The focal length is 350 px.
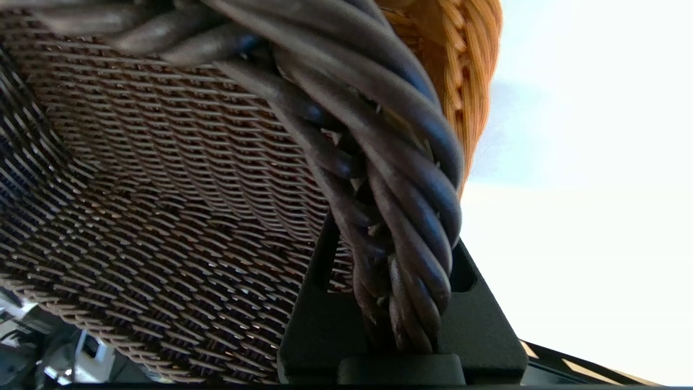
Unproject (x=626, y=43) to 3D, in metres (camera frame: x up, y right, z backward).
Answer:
(0.092, 0.167, -0.208)

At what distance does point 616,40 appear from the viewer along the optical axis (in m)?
0.21

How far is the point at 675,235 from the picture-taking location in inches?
10.30

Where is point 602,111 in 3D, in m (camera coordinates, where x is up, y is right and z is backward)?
(0.058, 0.172, -0.234)

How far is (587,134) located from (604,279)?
0.14 metres

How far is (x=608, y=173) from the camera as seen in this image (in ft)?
0.84

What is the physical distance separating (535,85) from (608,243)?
15.0cm

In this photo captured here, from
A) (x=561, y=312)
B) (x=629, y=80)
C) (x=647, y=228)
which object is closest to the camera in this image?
(x=629, y=80)

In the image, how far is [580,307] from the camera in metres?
0.33

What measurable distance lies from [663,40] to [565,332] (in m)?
0.27

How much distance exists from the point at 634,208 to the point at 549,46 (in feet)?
0.47

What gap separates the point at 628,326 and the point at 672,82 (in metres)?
0.22

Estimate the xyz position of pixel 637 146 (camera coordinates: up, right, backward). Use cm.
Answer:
(3.5, 19.9, -23.8)

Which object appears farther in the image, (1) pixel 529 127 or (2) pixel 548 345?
(2) pixel 548 345

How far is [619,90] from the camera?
224 millimetres

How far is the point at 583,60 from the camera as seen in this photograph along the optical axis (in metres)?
0.22

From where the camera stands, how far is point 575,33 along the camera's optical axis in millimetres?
215

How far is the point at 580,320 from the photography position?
332 mm

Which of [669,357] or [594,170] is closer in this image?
[594,170]

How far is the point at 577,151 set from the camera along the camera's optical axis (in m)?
0.25

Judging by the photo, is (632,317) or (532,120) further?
(632,317)

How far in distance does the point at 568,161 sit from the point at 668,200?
0.238 ft

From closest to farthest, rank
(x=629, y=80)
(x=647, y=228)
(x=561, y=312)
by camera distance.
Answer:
1. (x=629, y=80)
2. (x=647, y=228)
3. (x=561, y=312)
